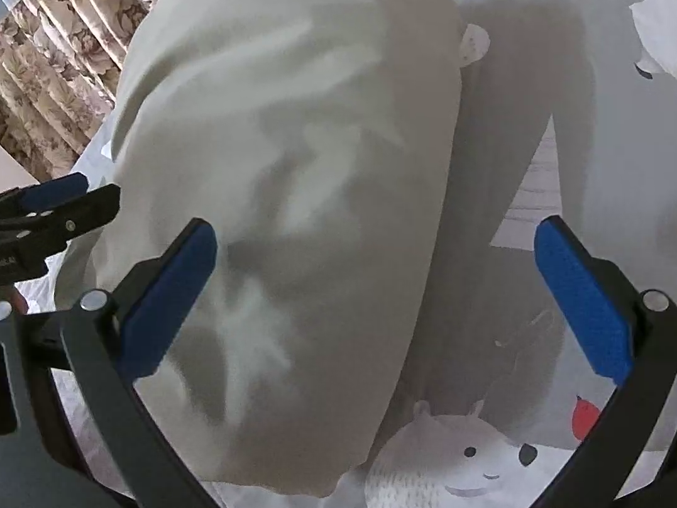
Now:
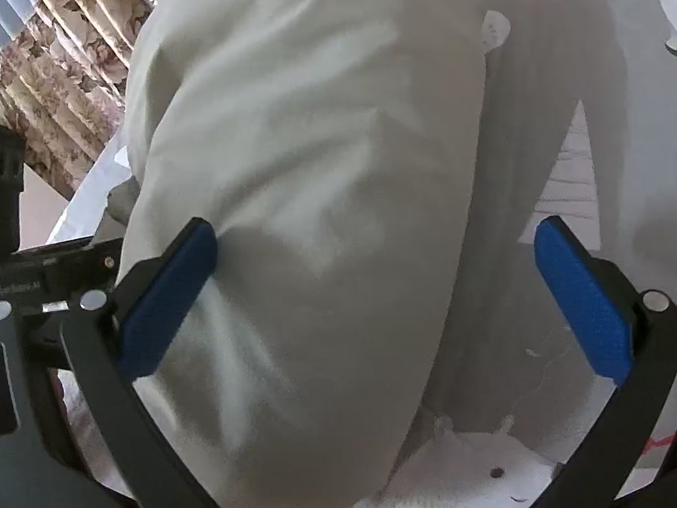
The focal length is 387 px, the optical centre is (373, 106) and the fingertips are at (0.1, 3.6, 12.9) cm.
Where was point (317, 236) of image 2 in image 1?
[308, 235]
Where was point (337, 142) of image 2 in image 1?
[327, 149]
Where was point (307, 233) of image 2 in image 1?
[298, 232]
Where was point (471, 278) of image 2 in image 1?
[448, 275]
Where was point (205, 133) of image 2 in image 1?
[200, 136]
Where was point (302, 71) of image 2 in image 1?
[293, 84]
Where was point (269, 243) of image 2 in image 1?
[263, 242]
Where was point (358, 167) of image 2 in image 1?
[347, 173]
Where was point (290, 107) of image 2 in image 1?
[283, 116]
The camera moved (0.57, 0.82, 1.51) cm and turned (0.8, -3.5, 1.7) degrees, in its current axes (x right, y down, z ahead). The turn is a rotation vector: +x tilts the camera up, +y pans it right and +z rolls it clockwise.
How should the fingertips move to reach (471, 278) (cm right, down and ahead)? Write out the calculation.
Match in image 1: (448, 275)
Lens distortion: too large to triangulate
Depth by eye ~ 14.6 cm
Right of the camera ~ 4.1 cm
Down from the camera ~ 7.1 cm
Offset = (right, down, depth) - fingertips = (4.1, 7.1, 14.6) - (0.1, 3.6, 12.9) = (4.0, 3.5, 1.7) cm
Between the fingers? no
